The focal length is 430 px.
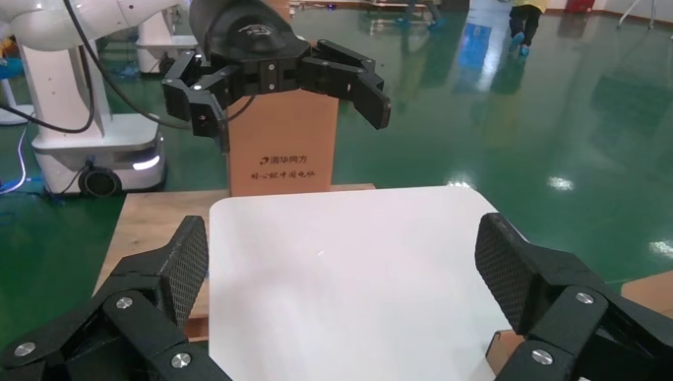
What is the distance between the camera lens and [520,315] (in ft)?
0.397

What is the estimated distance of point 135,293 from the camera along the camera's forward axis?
0.325 feet

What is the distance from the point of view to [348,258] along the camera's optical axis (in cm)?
73.1

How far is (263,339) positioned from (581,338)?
1.790ft

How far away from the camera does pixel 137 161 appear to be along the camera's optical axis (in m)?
1.994

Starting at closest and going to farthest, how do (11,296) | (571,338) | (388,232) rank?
(571,338)
(388,232)
(11,296)

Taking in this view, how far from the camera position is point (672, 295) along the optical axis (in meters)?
0.579

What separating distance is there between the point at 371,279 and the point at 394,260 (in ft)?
0.206

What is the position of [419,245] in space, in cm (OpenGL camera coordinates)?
(14.7, -9.9, -77.1)

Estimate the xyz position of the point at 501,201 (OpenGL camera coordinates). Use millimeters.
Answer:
(783, -53, -2076)

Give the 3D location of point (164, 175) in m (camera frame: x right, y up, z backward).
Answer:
(-0.895, 0.076, -2.199)

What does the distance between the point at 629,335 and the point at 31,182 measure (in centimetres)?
257.0

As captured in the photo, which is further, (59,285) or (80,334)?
(59,285)

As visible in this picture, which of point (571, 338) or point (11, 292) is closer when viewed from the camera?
point (571, 338)

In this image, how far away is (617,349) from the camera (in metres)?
0.096

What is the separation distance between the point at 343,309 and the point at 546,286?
1.792 ft

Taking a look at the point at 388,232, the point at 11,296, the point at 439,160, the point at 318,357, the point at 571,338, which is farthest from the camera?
the point at 439,160

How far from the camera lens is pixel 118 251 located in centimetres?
151.9

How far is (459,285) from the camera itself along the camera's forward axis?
69.0 cm

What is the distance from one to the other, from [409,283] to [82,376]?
63.3cm

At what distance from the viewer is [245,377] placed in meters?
0.530

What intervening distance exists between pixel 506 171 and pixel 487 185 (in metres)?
0.198
